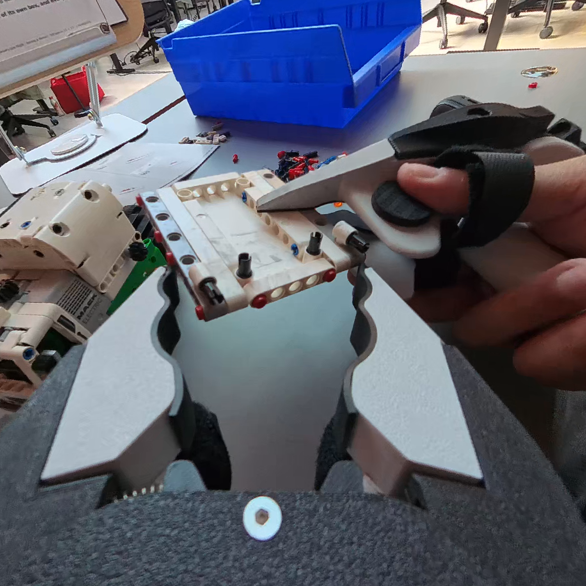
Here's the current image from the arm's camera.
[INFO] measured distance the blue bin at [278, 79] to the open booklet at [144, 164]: 204 mm
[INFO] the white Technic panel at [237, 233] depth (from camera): 142 mm
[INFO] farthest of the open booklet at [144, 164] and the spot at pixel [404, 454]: the open booklet at [144, 164]
